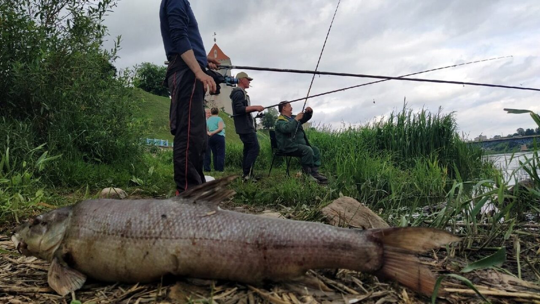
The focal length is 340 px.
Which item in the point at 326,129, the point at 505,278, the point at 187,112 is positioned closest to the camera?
the point at 505,278

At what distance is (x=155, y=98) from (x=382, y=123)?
35.3m

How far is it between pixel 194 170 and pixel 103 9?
494 centimetres

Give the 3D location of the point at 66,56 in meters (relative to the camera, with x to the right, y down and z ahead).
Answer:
(-3.83, -1.79, 6.48)

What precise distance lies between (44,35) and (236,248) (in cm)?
662

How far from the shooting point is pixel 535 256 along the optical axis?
2.66 meters

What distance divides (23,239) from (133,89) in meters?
6.48

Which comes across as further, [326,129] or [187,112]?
[326,129]

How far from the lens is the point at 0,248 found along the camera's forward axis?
97.6 inches

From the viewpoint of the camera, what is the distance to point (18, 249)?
7.00ft

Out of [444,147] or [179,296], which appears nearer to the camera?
[179,296]

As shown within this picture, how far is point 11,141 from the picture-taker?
5.11 m

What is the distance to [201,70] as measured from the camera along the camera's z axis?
4.02 meters

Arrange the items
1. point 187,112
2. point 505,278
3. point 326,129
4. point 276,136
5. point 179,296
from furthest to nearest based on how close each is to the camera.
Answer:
point 326,129 → point 276,136 → point 187,112 → point 505,278 → point 179,296

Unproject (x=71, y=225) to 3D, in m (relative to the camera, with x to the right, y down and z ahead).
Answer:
(-1.16, 0.43, 2.01)

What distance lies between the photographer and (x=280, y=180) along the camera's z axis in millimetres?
7652

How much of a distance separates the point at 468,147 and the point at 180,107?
8.13 metres

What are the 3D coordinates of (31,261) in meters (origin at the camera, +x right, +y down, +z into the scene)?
(-1.70, 0.78, 2.45)

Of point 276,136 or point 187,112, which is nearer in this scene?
point 187,112

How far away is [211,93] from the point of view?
4180 millimetres

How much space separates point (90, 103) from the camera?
680 cm

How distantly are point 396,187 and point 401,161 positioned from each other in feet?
13.2

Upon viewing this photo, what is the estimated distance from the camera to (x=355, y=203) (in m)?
3.72
